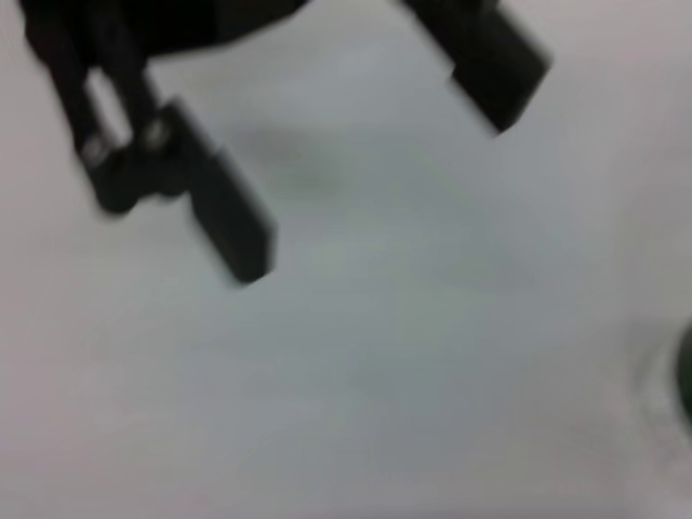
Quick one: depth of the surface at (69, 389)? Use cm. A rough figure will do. It's roughly 21 centimeters from the lens.
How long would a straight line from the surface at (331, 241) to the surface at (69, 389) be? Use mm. It's about 102 millimeters.
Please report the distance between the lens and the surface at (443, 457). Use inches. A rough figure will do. Looks like 8 inches.
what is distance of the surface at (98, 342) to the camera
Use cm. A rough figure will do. I'd estimate 22 centimeters.
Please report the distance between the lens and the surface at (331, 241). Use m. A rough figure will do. Looks like 0.24 meters.
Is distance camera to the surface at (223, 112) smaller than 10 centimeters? No.
